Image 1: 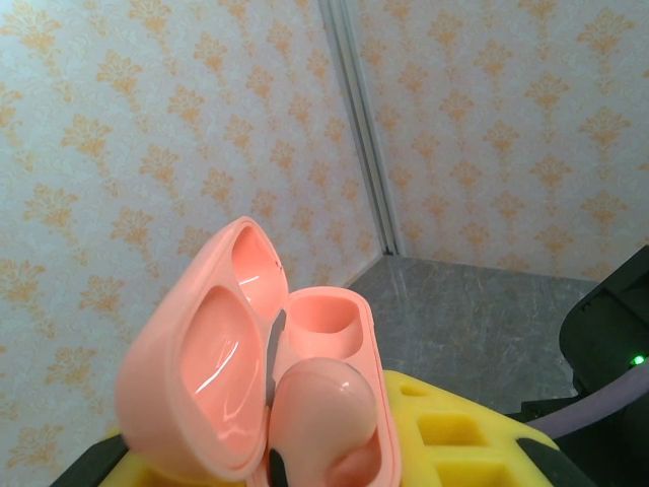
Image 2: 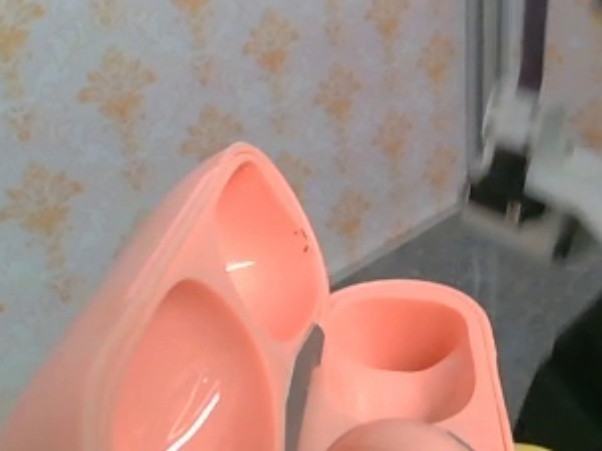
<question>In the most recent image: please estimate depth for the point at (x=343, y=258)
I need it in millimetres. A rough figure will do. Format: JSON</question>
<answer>{"value_mm": 783}</answer>
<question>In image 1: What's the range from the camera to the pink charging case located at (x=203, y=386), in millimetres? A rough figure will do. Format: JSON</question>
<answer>{"value_mm": 59}</answer>
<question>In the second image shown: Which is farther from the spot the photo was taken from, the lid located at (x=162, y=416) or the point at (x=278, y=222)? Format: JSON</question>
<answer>{"value": "point at (x=278, y=222)"}</answer>
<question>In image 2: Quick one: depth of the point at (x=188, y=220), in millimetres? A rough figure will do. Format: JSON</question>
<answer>{"value_mm": 72}</answer>
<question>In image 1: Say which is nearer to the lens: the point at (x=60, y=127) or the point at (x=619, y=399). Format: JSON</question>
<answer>{"value": "point at (x=619, y=399)"}</answer>
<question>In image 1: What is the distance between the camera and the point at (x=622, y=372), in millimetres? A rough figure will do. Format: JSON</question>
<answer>{"value_mm": 152}</answer>
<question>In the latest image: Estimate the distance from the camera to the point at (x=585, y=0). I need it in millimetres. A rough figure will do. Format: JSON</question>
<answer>{"value_mm": 731}</answer>
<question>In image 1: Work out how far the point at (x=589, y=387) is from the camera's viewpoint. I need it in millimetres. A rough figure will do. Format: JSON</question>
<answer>{"value_mm": 170}</answer>
